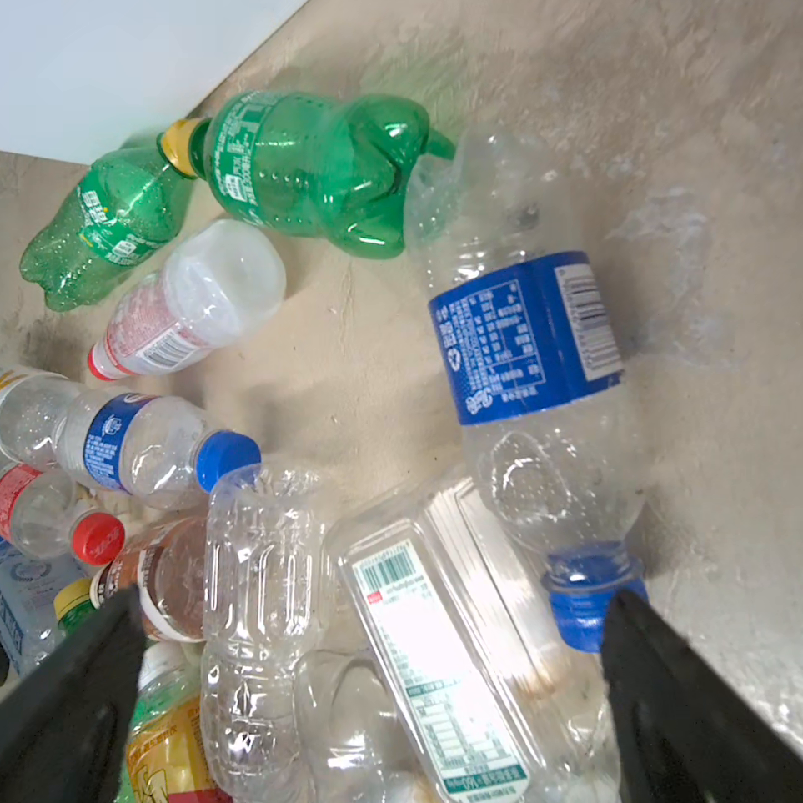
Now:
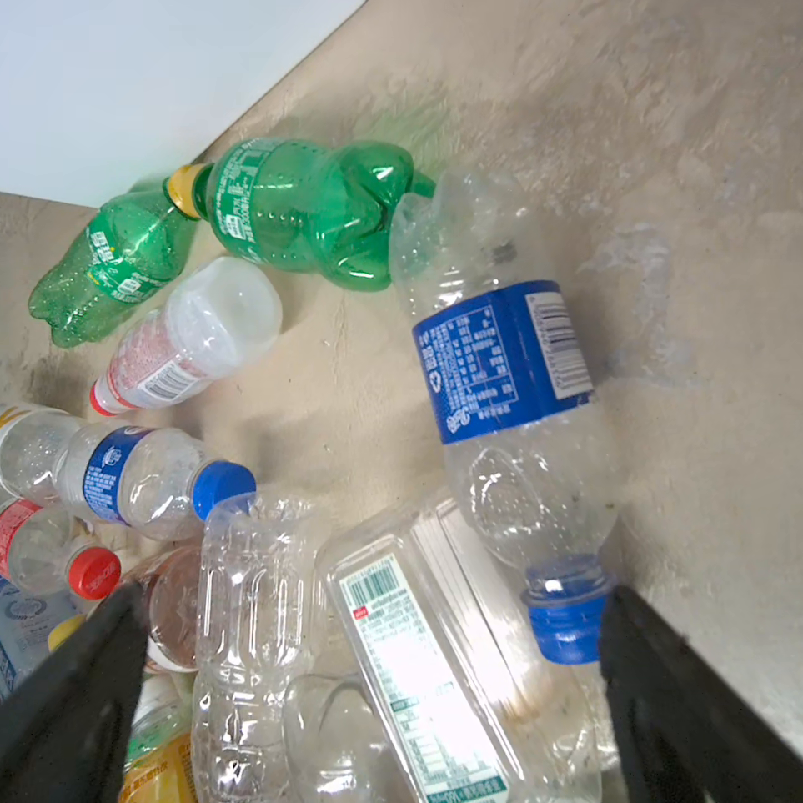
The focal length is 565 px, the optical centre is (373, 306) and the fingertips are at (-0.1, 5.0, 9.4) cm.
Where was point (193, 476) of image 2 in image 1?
[196, 446]
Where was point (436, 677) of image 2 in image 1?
[453, 665]
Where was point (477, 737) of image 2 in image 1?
[495, 723]
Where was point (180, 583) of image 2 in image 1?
[185, 554]
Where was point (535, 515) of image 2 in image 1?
[562, 503]
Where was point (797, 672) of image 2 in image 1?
out of view
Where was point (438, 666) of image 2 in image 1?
[454, 652]
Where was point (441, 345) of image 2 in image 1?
[461, 321]
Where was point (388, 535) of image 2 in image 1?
[404, 519]
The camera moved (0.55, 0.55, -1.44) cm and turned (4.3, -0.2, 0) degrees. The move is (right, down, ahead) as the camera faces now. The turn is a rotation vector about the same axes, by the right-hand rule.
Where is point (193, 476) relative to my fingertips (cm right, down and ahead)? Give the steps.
In image 1: (196, 446)
Lens distortion: small, but non-square pixels can throw off triangulation
Depth by eye ≈ 30.6 cm
Right of the camera ≈ -9.8 cm
Down from the camera ≈ 8.7 cm
Offset = (right, down, depth) − fingertips = (-9.8, 8.7, 30.6) − (-0.1, 5.0, 9.4) = (-9.7, 3.7, 21.2) cm
Would the fingertips close on that exact spot? no
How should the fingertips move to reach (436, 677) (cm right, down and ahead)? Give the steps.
In image 1: (453, 665)
Lens distortion: small
With the camera's turn undone = (453, 665) rotated by (-4.3, 0.2, 0) degrees = (459, 728)
Shift in y = 728 − 677 = 51 px
Pixels from centre = 728 − 306 = 422 px
Depth = (focal length × move down − pixels from centre × move ahead) / shift = (565 × 0.55 − 422 × (-1.44)) / 51 = (310.75 − (-607.68)) / 51 = 918.43 / 51 = 18.0 cm
Right of the camera ≈ 2.0 cm
Down from the camera ≈ 11.1 cm
Offset = (right, down, depth) − fingertips = (2.0, 11.1, 18.0) − (-0.1, 5.0, 9.4) = (2.1, 6.1, 8.6) cm
Would the fingertips close on that exact spot? no
